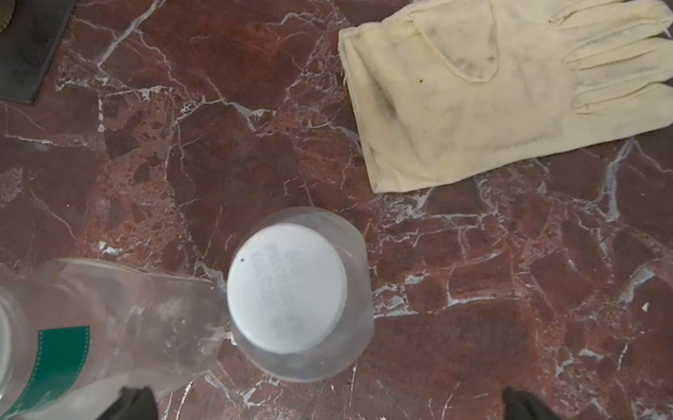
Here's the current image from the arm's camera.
In the actual world, point 340,268 is how far from point 656,309, in centimeters? Roughly is fine. -> About 26 centimeters.
If you measured straight from point 316,174 to point 543,196 with a ruler, what would you get, in centimeters? Roughly is fine. -> Approximately 17 centimeters.
Distance of point 543,196 from the lens, in centimeters? Roughly is fine. -> That's 31 centimeters.
does point 316,174 sit closer to the lens than point 272,332 does
Yes or no? -> No.
Point 409,260 and point 477,217: distance, in centimeters? Roughly is fine. -> It comes to 6 centimeters.
